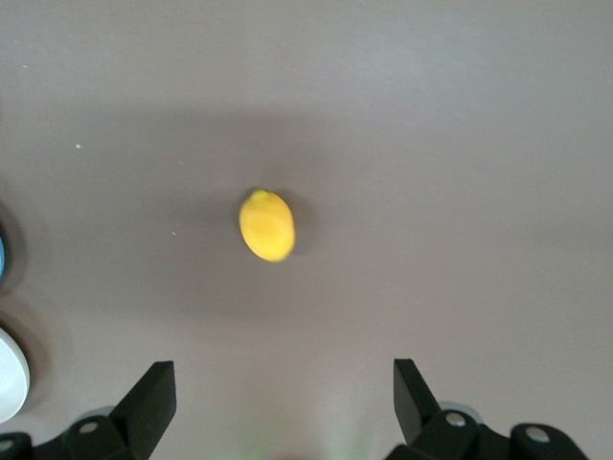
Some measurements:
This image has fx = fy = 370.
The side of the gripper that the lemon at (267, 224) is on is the left.
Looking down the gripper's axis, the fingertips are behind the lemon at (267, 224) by 280 millimetres.
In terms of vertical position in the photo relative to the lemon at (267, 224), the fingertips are further down.
